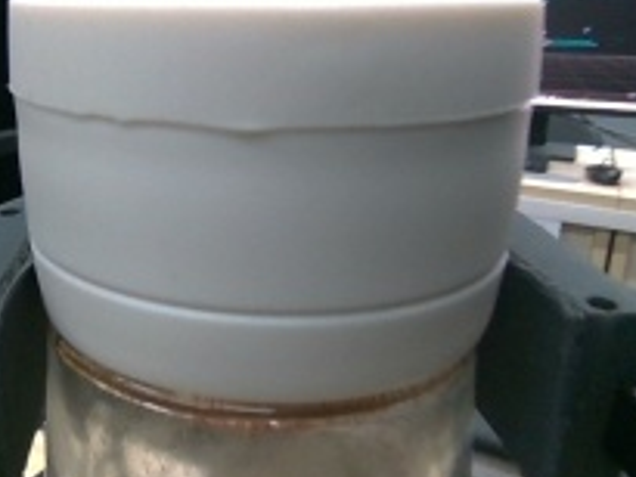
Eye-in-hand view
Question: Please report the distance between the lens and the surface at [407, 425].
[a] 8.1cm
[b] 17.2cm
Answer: a

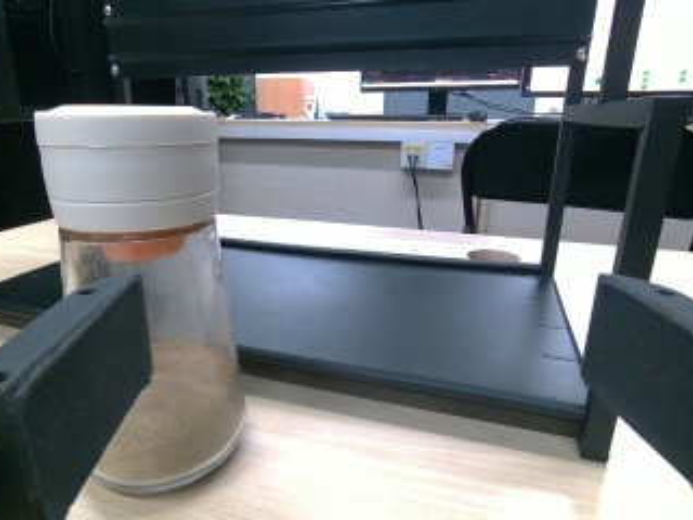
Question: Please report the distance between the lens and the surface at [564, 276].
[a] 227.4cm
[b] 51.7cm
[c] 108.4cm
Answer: b

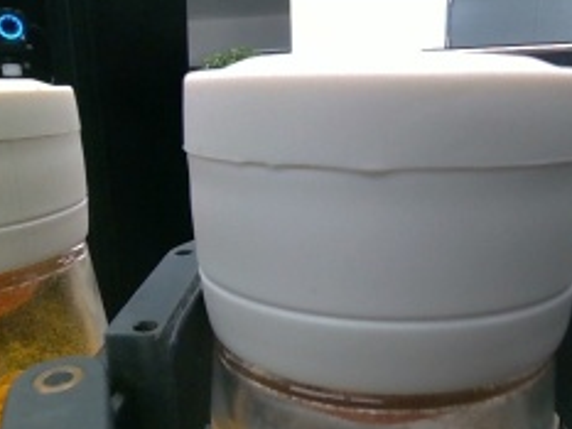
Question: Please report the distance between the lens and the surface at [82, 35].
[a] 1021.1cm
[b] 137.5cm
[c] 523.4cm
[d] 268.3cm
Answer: b

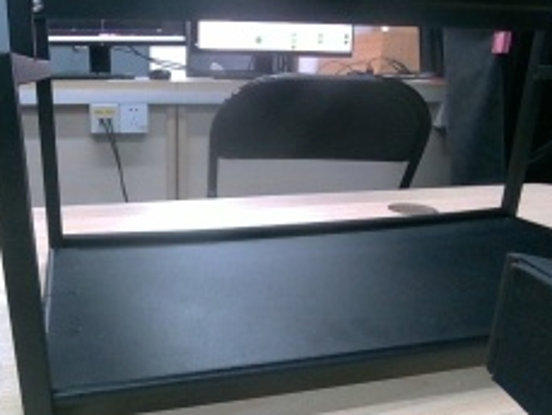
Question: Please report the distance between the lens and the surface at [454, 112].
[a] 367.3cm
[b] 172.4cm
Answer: b

